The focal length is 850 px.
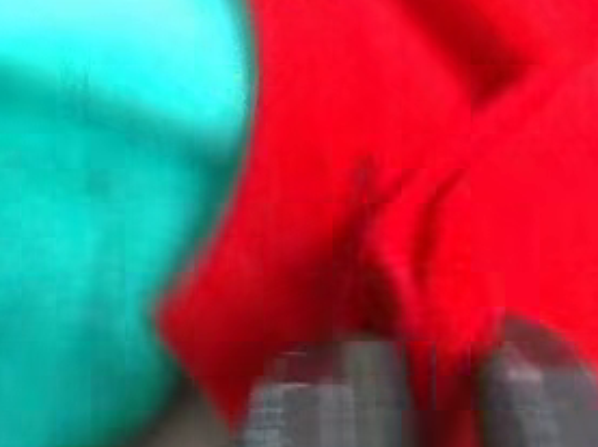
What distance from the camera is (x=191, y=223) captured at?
0.102m

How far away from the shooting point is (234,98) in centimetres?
10.4

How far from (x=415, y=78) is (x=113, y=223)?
0.047 meters

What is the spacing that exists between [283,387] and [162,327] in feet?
0.097

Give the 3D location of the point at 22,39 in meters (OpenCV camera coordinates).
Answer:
(-0.030, -0.020, 0.097)

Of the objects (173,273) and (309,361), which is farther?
(173,273)

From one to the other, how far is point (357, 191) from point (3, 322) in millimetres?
44

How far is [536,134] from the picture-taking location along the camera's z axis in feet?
0.385

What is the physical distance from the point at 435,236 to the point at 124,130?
38 mm

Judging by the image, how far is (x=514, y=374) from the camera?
7.3cm

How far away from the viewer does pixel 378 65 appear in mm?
117

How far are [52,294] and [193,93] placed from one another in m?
0.028

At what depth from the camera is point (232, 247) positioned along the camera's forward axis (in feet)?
0.333

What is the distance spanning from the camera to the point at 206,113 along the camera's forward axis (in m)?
0.102

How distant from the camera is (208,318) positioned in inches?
3.94

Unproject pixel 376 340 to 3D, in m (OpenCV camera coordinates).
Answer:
(0.008, 0.011, 0.081)

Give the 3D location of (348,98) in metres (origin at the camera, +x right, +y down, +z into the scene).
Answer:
(0.006, -0.016, 0.112)

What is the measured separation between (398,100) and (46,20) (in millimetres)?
45

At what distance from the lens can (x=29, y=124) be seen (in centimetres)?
9.8
